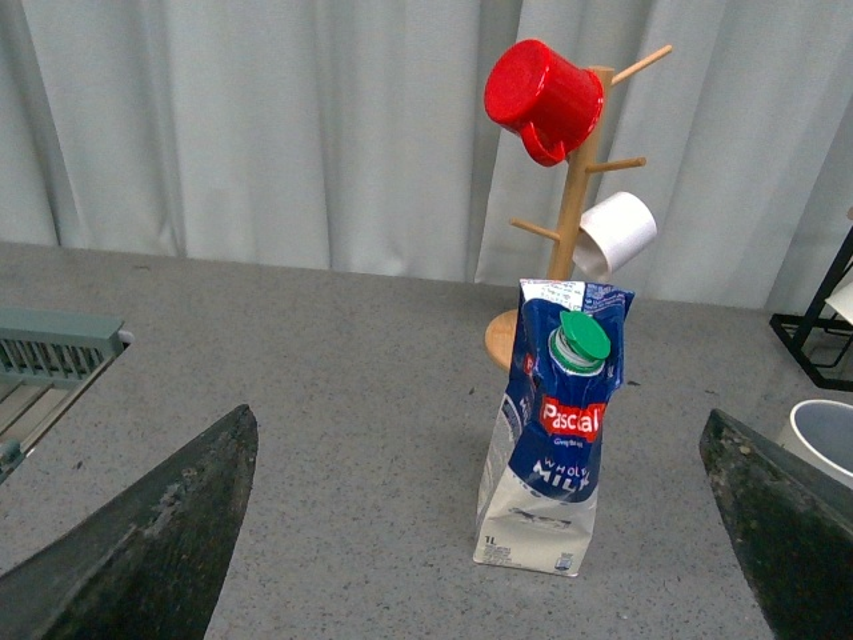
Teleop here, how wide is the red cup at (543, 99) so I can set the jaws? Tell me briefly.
Roughly 9.3 centimeters.
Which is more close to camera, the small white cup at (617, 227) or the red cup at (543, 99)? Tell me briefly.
The red cup is closer to the camera.
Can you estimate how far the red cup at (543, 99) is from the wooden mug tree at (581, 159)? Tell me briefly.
Somewhere around 8.9 centimeters.
